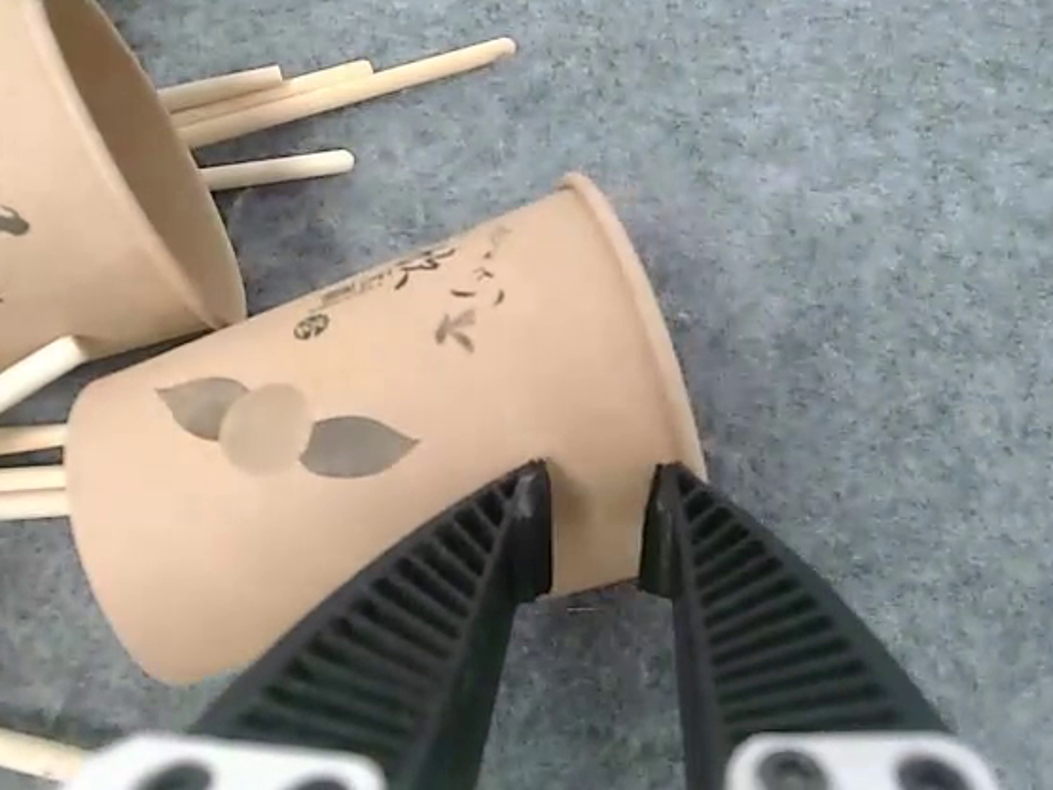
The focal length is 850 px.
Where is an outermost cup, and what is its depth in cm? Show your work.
Location: (368, 438)
Opposite edges: (95, 595), (670, 346)
Apparent size = √((670 - 95)² + (595 - 346)²) = 627 px
Actual size ≈ 10.2 cm
Depth = focal length × actual size / apparent size = 850 × 10.2 / 627 = 13.8 cm
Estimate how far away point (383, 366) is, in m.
0.142
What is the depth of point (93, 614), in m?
0.175
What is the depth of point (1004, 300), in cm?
22.7
